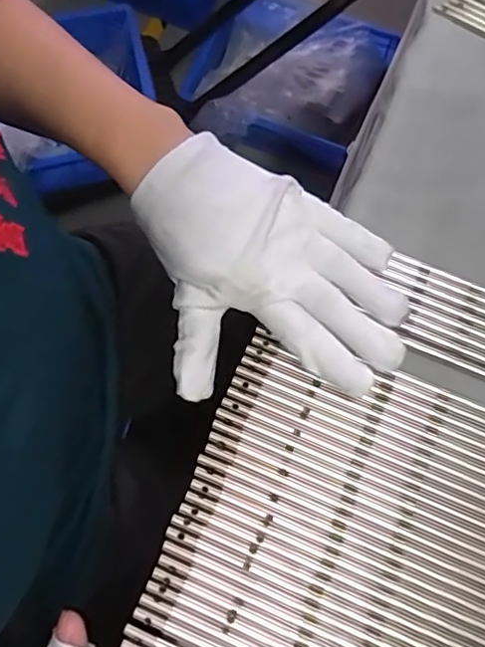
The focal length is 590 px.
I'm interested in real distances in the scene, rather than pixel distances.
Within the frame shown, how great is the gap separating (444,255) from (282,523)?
17.3cm

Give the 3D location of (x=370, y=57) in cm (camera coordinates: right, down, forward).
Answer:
(25.3, -52.4, 109.1)

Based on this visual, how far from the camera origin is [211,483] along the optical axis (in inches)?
12.62

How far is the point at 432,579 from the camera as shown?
1.028ft

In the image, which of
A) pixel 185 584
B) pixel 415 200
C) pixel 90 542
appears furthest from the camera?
pixel 90 542

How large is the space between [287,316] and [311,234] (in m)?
0.05

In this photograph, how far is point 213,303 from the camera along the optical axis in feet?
1.06

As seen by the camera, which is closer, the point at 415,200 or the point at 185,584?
the point at 185,584

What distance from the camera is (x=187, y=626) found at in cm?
30.8

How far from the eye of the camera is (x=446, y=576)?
314mm

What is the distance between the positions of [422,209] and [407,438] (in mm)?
137

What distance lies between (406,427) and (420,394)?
0.02 meters

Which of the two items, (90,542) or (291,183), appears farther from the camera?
(90,542)

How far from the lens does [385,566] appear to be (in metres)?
0.31

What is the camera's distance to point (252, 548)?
0.31 m

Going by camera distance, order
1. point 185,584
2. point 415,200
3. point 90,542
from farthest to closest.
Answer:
point 90,542 → point 415,200 → point 185,584

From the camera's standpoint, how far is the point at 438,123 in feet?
1.21

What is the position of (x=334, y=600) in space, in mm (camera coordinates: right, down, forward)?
(44, 129, 311)

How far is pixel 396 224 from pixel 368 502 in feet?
0.51

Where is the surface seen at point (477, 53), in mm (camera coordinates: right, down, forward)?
(162, -186, 378)

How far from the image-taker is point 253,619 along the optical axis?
0.31 m

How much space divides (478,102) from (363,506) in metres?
0.26

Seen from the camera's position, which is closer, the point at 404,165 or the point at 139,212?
the point at 139,212
